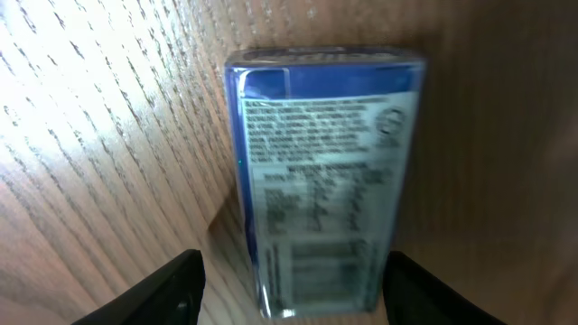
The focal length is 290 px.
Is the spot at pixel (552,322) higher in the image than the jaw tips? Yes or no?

no

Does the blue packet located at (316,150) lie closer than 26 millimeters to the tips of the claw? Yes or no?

no

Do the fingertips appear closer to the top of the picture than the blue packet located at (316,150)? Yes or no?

no

